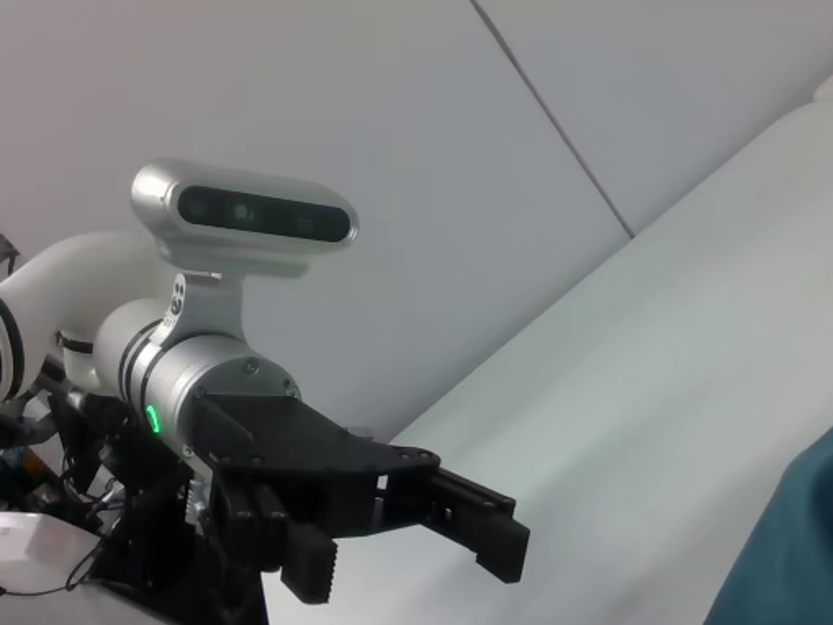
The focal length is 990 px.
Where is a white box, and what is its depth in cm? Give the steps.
Location: (31, 547)
Endpoints: (8, 589), (51, 518)
Span in the image = sqrt((51 - 8)^2 + (589 - 518)^2) = 83 px
Physical span: about 14.2 cm
Distance = focal length * physical span / span in the image = 990 * 14.2 / 83 = 169.4 cm
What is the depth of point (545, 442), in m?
0.62
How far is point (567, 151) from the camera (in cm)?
83.7
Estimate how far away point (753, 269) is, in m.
0.64
